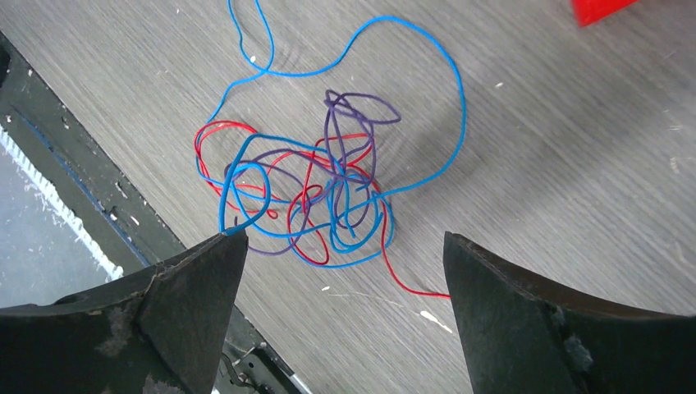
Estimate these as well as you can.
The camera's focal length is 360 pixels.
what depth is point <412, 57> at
21.9 centimeters
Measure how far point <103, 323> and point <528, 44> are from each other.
22.0 centimeters
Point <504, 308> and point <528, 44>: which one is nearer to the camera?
point <504, 308>
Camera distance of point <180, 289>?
9.4 centimeters
